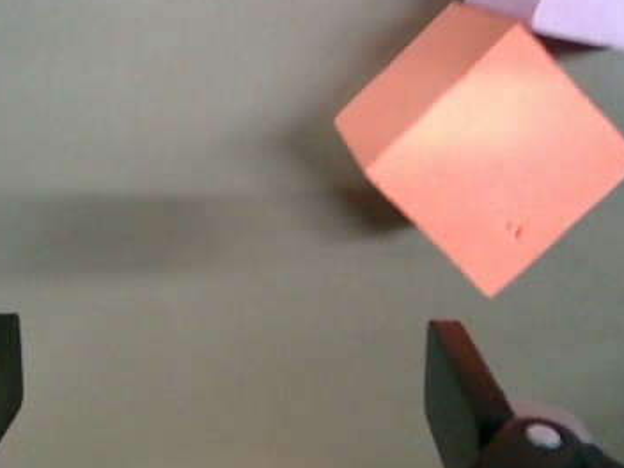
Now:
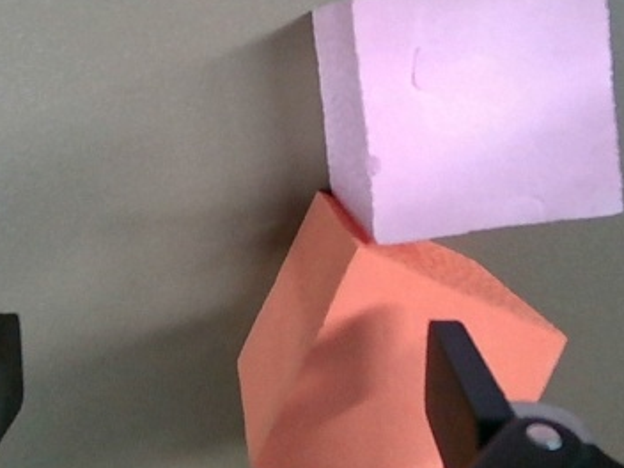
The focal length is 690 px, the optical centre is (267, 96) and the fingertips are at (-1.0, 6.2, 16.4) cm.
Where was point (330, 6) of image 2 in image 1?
out of view
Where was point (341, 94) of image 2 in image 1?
out of view
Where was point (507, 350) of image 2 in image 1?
[594, 152]
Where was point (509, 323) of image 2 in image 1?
[603, 132]
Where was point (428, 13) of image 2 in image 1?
out of view
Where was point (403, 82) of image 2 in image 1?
out of view
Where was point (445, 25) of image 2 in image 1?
out of view
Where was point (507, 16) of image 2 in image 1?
out of view
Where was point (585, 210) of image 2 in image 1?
out of view
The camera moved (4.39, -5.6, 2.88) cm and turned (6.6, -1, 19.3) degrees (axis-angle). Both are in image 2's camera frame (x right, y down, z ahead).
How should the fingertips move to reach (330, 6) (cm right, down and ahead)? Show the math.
Same point in image 1: out of view, so can't triangulate
Depth by eye ≈ 18.7 cm
Right of the camera = (x − centre x) × depth / focal length = (330 − 267) × 18.7 / 690 = 1.7 cm
Down from the camera = (y − centre y) × depth / focal length = (6 − 96) × 18.7 / 690 = -2.4 cm
From the fingertips = (right, down, depth) − fingertips = (1.7, -2.4, 18.7) − (-1.0, 6.2, 16.4) = (2.7, -8.6, 2.3) cm
Between the fingers? no
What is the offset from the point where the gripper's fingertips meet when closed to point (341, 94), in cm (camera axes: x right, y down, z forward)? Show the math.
Same point in image 1: out of view, so can't triangulate
Depth by eye ≈ 18.5 cm
Right of the camera = (x − centre x) × depth / focal length = (341 − 267) × 18.5 / 690 = 2.0 cm
Down from the camera = (y − centre y) × depth / focal length = (94 − 96) × 18.5 / 690 = -0.1 cm
From the fingertips = (right, down, depth) − fingertips = (2.0, -0.1, 18.5) − (-1.0, 6.2, 16.4) = (3.0, -6.3, 2.1) cm
Between the fingers? no
